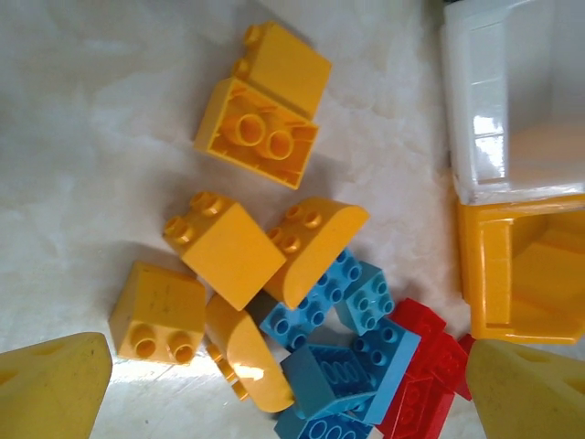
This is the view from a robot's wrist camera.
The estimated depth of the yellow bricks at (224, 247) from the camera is 0.147 meters.
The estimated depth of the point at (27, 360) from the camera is 0.074 meters.
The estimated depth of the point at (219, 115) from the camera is 0.143 meters.
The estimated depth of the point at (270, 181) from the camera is 0.188 meters.
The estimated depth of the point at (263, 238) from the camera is 0.156 meters.
